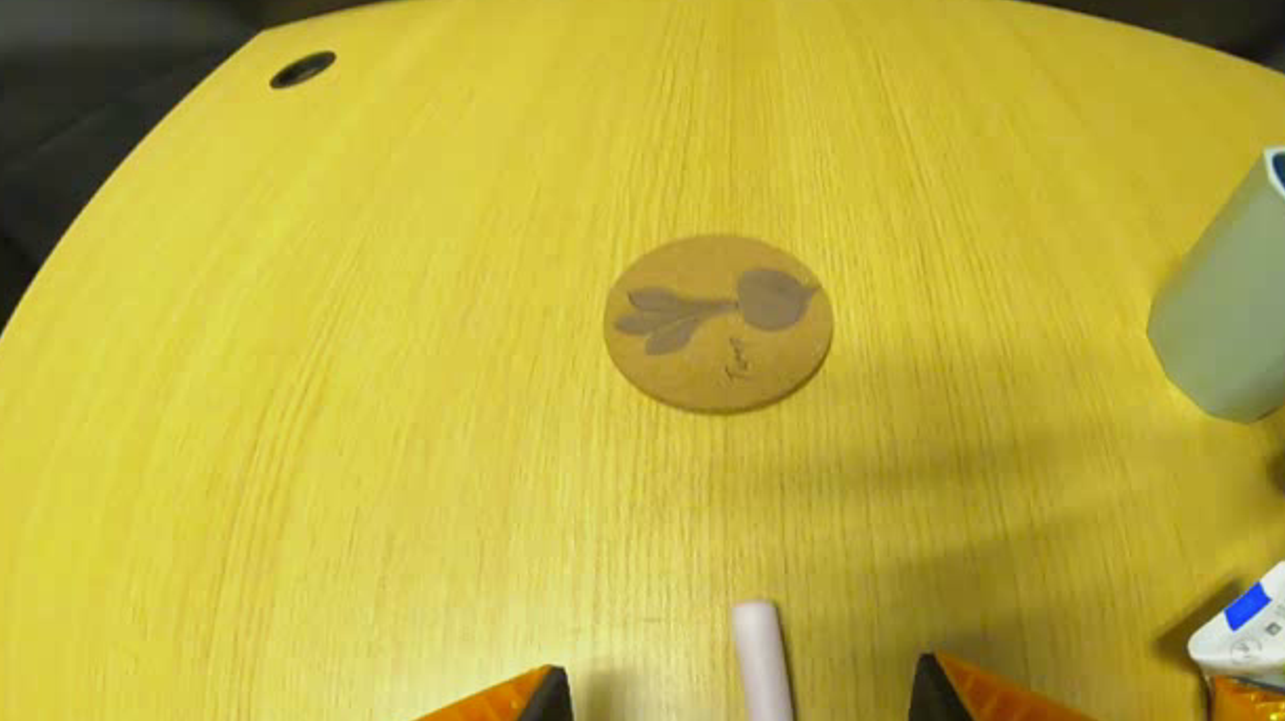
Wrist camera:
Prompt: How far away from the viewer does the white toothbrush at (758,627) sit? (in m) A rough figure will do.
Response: approx. 0.18 metres

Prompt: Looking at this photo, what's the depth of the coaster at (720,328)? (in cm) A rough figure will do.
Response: approx. 24 centimetres

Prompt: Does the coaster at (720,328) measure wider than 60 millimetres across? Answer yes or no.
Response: yes

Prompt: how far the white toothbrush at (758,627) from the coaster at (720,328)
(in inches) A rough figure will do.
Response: approx. 5 inches

